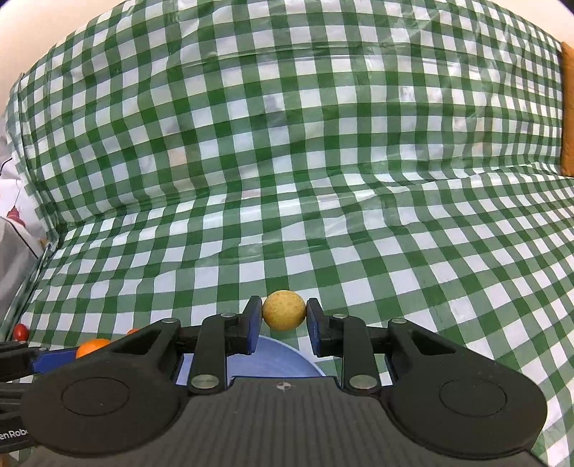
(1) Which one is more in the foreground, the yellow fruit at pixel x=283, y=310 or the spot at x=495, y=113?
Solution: the yellow fruit at pixel x=283, y=310
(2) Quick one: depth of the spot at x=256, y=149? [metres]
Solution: 0.444 metres
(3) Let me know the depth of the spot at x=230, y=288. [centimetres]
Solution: 32.6 centimetres
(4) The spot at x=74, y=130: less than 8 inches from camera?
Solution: no
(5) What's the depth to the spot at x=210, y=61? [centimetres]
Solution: 35.5 centimetres
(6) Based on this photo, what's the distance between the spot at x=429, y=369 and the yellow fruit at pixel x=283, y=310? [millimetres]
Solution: 85 millimetres
